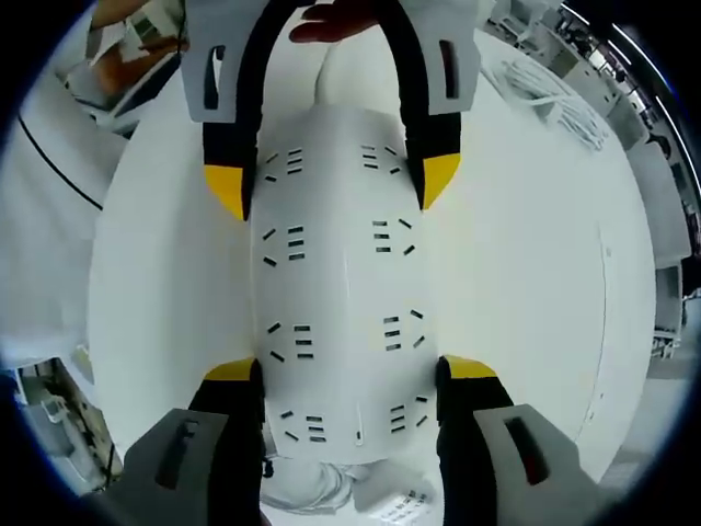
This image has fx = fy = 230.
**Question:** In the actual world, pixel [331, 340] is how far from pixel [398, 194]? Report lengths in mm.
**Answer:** About 79 mm

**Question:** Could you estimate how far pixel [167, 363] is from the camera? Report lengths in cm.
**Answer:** About 11.1 cm

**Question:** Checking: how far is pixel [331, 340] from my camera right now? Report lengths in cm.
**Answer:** About 9.5 cm

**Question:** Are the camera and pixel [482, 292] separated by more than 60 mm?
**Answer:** Yes

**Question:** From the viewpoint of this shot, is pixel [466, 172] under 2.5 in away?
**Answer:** No

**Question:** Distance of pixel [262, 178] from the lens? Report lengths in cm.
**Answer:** About 11.3 cm

